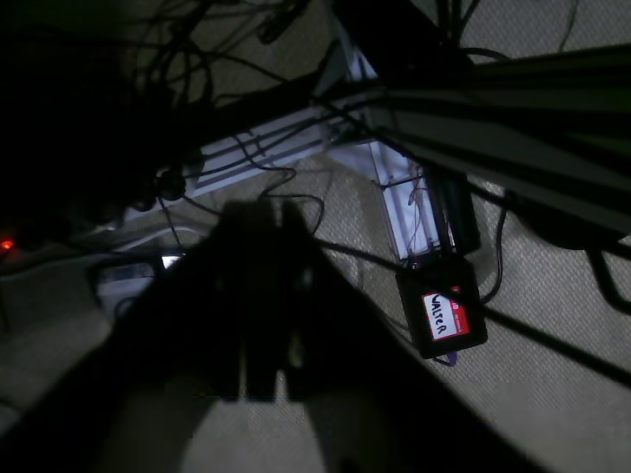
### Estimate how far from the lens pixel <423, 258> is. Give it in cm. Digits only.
68.4

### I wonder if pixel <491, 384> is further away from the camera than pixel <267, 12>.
yes

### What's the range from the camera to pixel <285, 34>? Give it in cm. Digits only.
63.3

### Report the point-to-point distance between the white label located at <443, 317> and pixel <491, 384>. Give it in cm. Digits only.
22.0

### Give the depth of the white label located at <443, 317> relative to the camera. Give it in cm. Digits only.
68.5

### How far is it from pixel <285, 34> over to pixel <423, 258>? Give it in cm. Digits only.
35.7

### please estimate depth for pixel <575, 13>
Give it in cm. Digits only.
68.2

